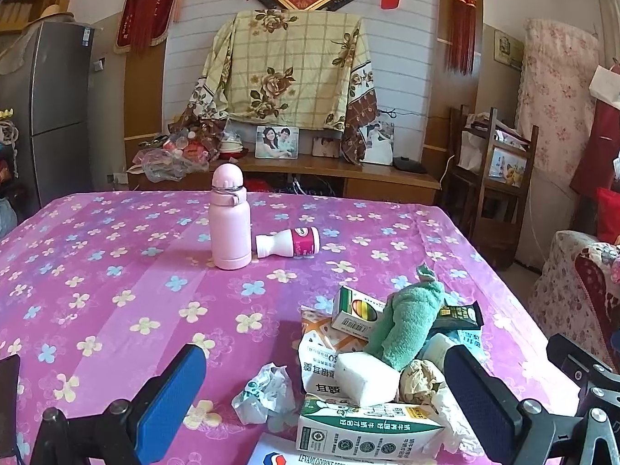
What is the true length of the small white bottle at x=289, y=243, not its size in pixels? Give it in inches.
Estimated 4.6 in.
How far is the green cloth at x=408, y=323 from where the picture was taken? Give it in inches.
It's roughly 10.4 in from the lens.
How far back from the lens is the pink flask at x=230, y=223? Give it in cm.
41.0 cm.
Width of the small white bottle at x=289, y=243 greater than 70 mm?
No.
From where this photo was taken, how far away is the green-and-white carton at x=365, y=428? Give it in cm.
It's 18.7 cm away.
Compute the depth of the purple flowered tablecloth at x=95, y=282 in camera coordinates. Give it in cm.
37.3 cm or so.
